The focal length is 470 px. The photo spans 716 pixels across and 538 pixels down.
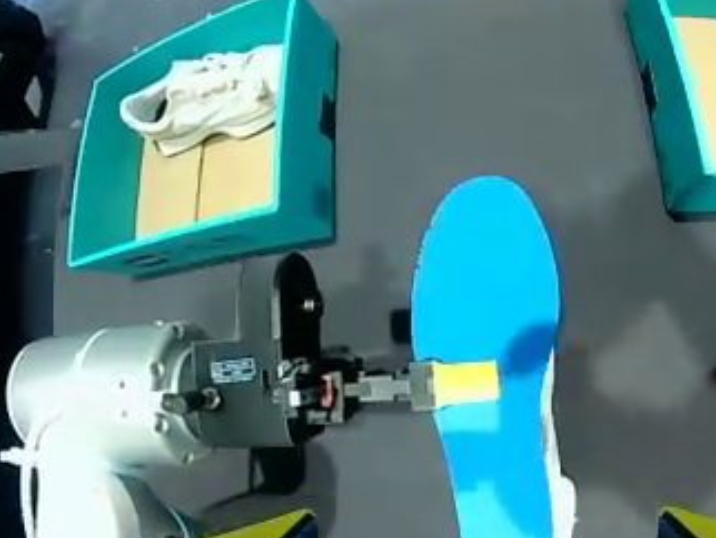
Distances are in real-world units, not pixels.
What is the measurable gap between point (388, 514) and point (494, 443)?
34.2 centimetres

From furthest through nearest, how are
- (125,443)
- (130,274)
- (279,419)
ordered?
1. (130,274)
2. (125,443)
3. (279,419)

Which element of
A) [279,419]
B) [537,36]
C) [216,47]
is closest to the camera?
[279,419]

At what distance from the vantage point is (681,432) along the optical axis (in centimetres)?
40.9

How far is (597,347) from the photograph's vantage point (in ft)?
1.51

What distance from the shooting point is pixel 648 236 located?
45.3 centimetres

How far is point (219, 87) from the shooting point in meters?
0.58

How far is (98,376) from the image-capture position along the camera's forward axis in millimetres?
275

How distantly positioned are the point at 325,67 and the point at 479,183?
1.295 feet

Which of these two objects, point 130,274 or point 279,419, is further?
point 130,274

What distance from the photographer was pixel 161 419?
0.26 meters

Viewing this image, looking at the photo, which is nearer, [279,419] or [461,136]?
[279,419]

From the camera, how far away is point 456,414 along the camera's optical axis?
0.840ft

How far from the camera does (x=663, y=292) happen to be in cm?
43.9

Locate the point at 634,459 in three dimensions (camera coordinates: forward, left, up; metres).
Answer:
(0.426, -0.302, -0.209)

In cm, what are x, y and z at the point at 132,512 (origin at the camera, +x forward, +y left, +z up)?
(26.0, 16.2, -14.7)

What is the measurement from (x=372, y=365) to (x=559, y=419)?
0.740ft

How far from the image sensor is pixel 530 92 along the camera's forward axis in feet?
1.72

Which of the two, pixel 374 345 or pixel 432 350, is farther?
pixel 374 345

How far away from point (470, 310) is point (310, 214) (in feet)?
0.99

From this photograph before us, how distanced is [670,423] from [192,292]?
65.2cm

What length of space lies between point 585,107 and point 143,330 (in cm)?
51.0

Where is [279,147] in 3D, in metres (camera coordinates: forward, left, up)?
(0.468, 0.084, 0.123)
